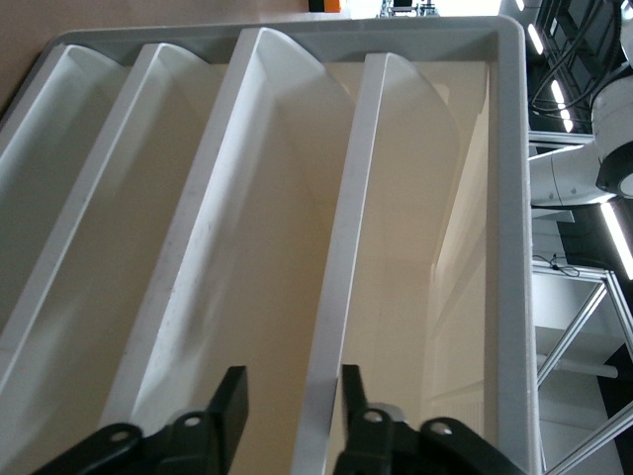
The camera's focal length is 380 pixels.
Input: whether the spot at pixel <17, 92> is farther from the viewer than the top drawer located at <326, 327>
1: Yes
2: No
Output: 1
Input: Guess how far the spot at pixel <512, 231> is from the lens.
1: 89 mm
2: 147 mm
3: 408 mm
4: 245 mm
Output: 2
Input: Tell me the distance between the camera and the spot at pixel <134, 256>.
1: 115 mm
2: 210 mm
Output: 2
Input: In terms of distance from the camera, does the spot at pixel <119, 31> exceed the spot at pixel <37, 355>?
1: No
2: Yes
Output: 2
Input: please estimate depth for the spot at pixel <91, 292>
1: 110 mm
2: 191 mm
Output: 2
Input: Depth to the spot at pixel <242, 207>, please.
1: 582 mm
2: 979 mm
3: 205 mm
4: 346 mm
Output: 3
